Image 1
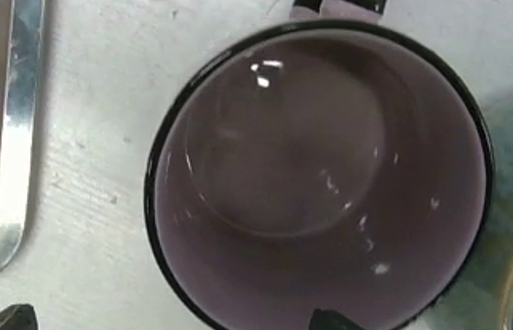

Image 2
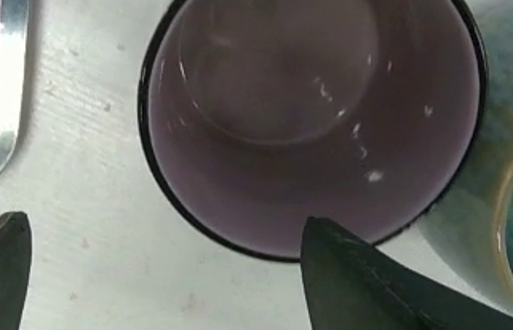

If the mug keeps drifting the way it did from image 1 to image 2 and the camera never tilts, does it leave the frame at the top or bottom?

top

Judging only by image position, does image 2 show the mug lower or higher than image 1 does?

higher

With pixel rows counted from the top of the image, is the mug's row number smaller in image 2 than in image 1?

yes

